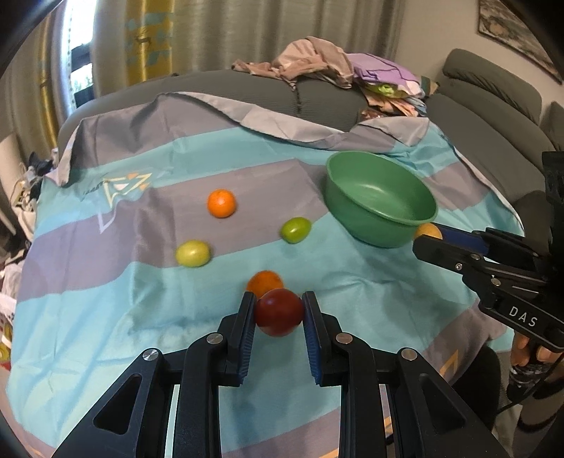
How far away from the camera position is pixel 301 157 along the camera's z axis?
1.582 feet

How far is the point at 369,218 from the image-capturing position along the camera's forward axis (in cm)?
27.2

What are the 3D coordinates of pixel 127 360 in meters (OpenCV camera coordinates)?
(-0.148, 0.115, 0.148)

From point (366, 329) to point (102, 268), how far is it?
36.4cm

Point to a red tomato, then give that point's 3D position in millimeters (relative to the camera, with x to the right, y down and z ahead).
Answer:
(279, 312), at (-1, 34, 102)

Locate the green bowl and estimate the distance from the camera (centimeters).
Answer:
[381,197], 40.5 centimeters

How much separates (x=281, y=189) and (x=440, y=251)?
11.56 inches

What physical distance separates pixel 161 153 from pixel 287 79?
431mm

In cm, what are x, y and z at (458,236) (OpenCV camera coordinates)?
(13.6, -0.4, 12.6)

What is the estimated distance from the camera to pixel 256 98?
0.519 m

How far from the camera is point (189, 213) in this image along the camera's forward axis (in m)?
0.329

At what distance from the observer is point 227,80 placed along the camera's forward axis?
483 millimetres

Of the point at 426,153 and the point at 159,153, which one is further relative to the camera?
the point at 426,153

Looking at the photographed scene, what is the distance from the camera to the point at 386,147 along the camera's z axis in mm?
582

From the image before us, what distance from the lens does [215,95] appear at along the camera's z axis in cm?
46.5

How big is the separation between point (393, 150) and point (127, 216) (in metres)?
0.725

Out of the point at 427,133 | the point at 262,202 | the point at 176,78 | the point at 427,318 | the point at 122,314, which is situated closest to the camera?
the point at 122,314

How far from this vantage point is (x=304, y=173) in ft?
1.254

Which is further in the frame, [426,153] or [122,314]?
[426,153]
